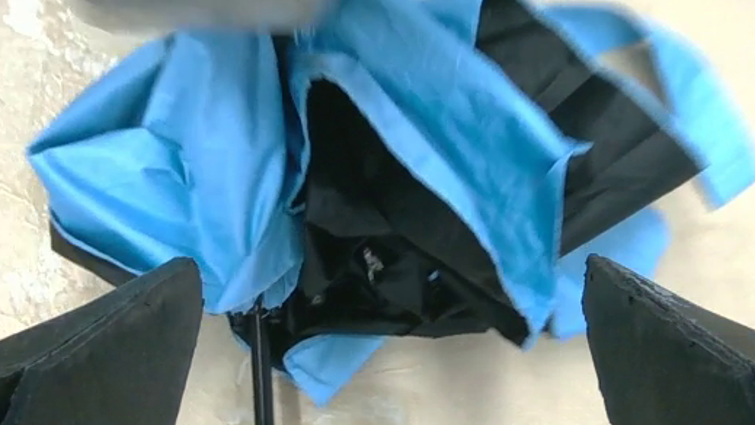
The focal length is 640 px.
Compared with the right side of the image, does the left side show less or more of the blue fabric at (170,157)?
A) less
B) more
B

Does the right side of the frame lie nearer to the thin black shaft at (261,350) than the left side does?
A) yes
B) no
B

